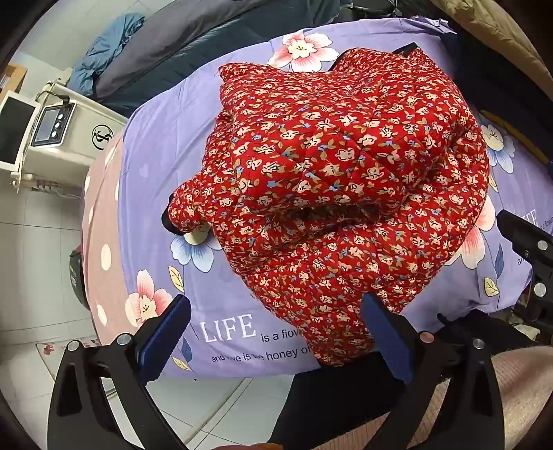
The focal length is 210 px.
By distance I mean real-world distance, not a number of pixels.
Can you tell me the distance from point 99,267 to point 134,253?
22.0cm

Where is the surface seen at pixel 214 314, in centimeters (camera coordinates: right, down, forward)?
(-11.6, 14.4, 35.4)

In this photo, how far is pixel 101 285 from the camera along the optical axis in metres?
0.469

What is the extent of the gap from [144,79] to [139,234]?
1.060 meters

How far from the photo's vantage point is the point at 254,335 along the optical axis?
1.100ft

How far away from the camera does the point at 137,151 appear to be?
0.464 meters

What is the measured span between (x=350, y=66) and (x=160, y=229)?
501mm

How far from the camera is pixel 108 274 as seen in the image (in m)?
0.458

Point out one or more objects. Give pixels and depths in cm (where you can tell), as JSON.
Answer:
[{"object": "tiled floor", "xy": [35, 249]}, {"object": "small screen", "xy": [46, 125]}, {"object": "purple flowered sheet", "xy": [162, 166], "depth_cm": 43.2}]

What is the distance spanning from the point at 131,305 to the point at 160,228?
22.7cm

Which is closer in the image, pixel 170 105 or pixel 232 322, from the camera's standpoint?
pixel 232 322

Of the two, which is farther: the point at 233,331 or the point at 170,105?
the point at 170,105

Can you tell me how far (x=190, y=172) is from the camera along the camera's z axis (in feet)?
1.343

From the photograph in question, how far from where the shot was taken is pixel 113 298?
44.7 cm

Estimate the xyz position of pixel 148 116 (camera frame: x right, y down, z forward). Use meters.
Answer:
(-0.386, -0.353, 0.470)

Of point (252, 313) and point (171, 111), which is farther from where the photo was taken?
point (171, 111)

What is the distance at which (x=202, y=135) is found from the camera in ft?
1.353

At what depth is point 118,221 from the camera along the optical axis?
18.00 inches
